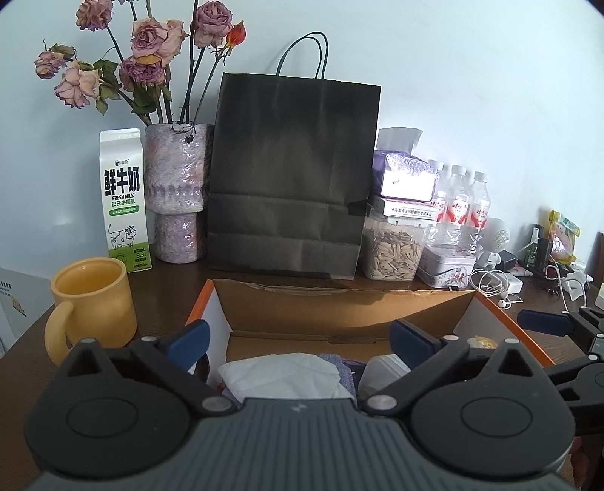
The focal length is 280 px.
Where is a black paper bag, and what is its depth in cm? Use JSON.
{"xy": [292, 154], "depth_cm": 42.0}
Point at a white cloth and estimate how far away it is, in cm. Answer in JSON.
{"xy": [294, 375], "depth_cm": 18.5}
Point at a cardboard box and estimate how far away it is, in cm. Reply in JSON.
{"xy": [252, 319], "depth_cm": 29.9}
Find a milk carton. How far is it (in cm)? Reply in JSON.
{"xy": [122, 193], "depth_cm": 36.3}
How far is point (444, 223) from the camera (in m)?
0.529
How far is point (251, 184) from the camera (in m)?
0.432
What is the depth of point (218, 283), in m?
0.282
